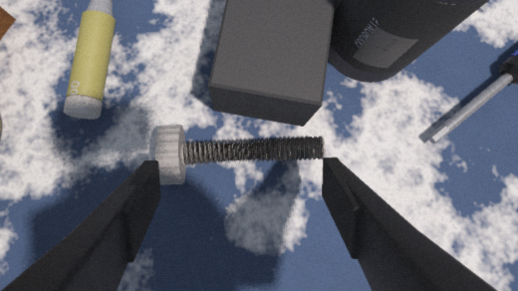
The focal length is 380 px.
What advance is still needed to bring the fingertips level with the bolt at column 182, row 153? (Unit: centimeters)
2.3 centimeters more.
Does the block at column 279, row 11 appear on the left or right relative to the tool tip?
Should be right.
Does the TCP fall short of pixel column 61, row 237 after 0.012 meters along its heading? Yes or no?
yes
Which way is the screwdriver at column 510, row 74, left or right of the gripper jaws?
Right.
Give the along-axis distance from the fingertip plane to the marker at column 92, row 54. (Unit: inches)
Approx. 1.9 inches.
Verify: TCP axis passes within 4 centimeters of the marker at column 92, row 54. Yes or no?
no
